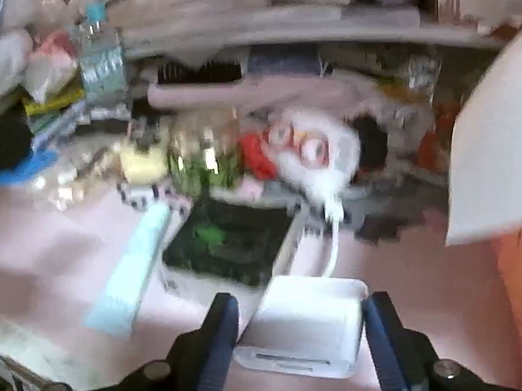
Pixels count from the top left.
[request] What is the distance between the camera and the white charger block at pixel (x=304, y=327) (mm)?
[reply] 116
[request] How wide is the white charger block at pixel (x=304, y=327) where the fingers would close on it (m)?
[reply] 0.037
